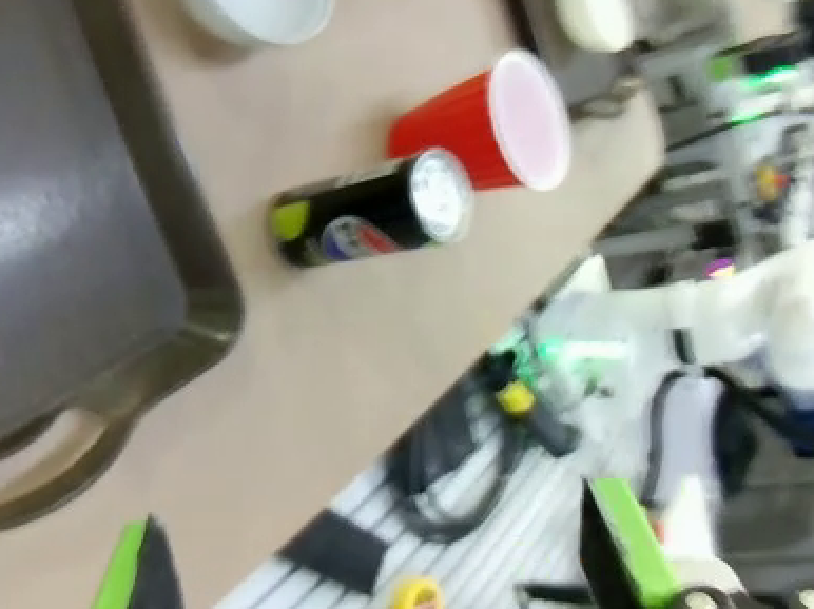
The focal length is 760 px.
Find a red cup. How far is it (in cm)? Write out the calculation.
Pixel: (500, 123)
Edges: (454, 87), (513, 186)
Span in the image = sqrt((513 - 454)^2 + (186 - 87)^2) = 115 px
Physical span ≈ 8.6 cm
Depth = focal length * physical span / span in the image = 760 * 8.6 / 115 = 56.8 cm
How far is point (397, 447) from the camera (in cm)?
79.6
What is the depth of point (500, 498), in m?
0.963
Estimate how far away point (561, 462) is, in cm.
110.8
